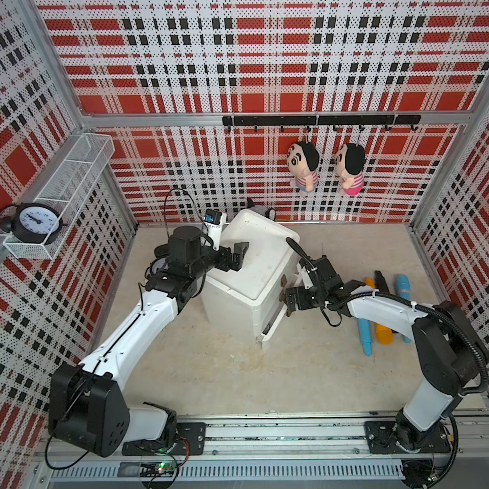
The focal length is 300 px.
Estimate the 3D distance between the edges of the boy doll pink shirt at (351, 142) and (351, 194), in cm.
16.9
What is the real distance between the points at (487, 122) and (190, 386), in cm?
116.0
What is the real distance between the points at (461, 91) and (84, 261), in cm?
125.8
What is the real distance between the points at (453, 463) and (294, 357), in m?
0.443
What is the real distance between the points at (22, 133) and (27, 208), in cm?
21.1
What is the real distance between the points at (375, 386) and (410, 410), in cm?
20.1
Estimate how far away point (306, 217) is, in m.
1.277
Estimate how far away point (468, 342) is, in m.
0.437
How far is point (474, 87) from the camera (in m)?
0.870
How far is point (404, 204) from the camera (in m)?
1.211
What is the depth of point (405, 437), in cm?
66.0
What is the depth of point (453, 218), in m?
1.038
